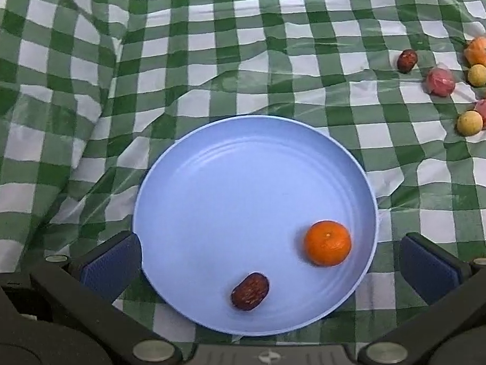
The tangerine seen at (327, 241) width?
3.7 cm
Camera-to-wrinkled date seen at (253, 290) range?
27.5 cm
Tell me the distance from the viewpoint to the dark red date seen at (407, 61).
43.0 cm
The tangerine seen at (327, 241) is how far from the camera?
29.2 cm
